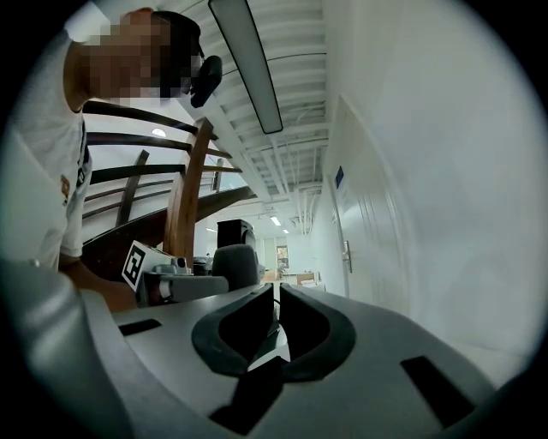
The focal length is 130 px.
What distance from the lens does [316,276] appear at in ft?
14.322

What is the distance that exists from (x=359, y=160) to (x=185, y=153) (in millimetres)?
1381

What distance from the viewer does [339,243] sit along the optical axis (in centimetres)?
156.2

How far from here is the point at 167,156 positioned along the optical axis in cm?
181.7

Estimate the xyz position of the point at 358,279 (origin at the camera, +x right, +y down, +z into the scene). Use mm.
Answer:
(767, 565, 1020)

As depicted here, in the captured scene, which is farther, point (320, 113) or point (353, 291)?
point (320, 113)

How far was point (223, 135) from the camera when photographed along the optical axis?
1289mm

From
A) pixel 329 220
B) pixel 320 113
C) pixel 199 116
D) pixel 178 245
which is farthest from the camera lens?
pixel 329 220

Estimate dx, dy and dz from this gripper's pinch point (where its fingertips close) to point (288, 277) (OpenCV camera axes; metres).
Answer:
(0.486, 2.228, 4.703)

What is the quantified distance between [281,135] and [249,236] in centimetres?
178.9

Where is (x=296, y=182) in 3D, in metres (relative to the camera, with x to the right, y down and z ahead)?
(0.417, -0.745, 2.521)

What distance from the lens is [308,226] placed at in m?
4.437

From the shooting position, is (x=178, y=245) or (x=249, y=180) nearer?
(x=178, y=245)

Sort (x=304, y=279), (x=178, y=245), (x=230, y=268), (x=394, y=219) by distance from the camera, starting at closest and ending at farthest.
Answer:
(x=230, y=268) < (x=394, y=219) < (x=178, y=245) < (x=304, y=279)

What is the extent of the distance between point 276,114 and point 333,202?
1242 millimetres

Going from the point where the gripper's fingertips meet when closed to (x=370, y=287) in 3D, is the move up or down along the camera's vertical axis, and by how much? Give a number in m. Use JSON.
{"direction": "down", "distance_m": 0.460}

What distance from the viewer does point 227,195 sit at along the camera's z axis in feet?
5.448

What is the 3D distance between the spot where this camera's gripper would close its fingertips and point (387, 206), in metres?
0.760

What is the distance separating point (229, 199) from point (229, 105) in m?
1.188

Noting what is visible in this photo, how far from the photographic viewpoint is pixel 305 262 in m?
4.618

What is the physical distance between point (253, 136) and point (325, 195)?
1.520 m

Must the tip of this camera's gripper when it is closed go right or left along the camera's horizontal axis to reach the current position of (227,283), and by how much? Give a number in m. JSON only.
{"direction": "left", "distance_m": 0.055}

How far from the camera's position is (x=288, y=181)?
2540mm

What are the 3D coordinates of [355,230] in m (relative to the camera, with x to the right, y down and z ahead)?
(0.711, 0.097, 1.043)

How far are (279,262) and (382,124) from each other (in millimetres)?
4884

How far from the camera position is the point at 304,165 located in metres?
2.158

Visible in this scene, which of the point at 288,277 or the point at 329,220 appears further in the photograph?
the point at 288,277
